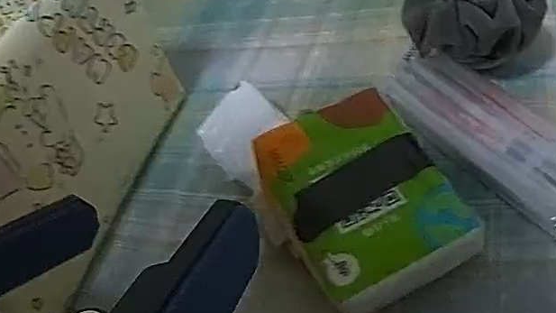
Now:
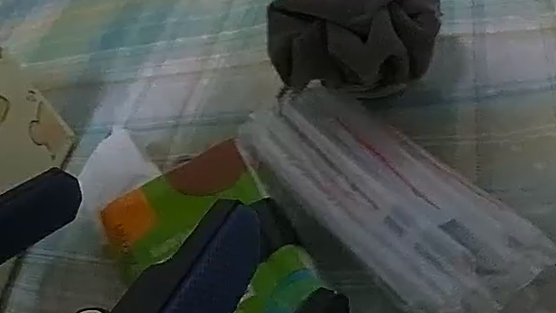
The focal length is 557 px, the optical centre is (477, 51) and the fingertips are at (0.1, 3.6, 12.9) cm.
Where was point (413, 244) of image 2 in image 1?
[533, 167]
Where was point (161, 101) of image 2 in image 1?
[273, 68]
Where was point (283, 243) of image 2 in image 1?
[426, 166]
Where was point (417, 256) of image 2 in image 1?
[537, 175]
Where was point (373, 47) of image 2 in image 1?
[498, 21]
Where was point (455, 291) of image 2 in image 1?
out of view
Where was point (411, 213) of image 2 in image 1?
[530, 145]
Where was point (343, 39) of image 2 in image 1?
[473, 13]
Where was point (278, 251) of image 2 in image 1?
[422, 171]
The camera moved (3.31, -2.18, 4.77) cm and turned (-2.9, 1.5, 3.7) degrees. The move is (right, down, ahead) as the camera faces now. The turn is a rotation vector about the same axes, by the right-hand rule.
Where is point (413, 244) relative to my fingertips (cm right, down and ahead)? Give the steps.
In image 1: (533, 167)
Lens distortion: small
Without the rotation = (533, 167) rotated by (2.9, -1.5, -3.7) degrees = (524, 134)
Disparity in x = 524 - 413 = 111 px
Pixels from centre = 524 - 477 = 47 px
Depth = (focal length × move right - pixels from centre × move ahead) / disparity = (557 × 3.31 - 47 × 4.77) / 111 = (1843.67 - 224.19) / 111 = 1619.48 / 111 = 14.6 cm
Right of the camera ≈ -1.7 cm
Down from the camera ≈ 5.3 cm
From the fingertips = (right, down, depth) - fingertips = (-1.7, 5.3, 14.6) - (0.1, 3.6, 12.9) = (-1.8, 1.7, 1.7) cm
Is that point where the fingertips would close? no
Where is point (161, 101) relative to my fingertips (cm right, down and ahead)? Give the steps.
In image 1: (273, 68)
Lens distortion: too large to triangulate
Depth by eye ≈ 22.7 cm
Right of the camera ≈ -14.6 cm
Down from the camera ≈ 2.3 cm
From the fingertips = (right, down, depth) - fingertips = (-14.6, 2.3, 22.7) - (0.1, 3.6, 12.9) = (-14.7, -1.3, 9.8) cm
Is that point where the fingertips would close? no
